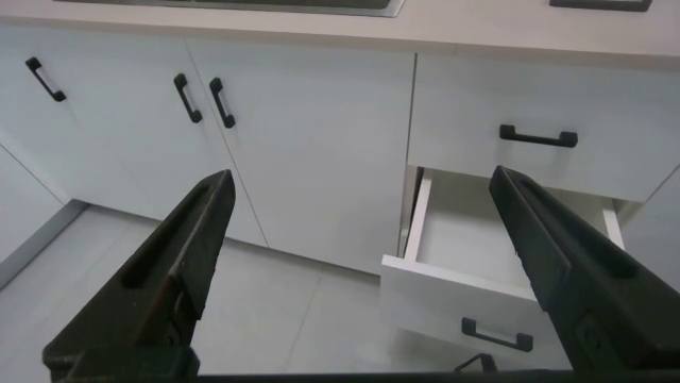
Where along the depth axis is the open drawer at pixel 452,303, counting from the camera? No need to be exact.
~52 centimetres

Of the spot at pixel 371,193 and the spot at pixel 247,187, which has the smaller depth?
the spot at pixel 371,193

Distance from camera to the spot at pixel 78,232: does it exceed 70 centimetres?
yes

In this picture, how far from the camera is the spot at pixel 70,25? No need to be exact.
~62 centimetres

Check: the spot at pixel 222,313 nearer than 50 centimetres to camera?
no

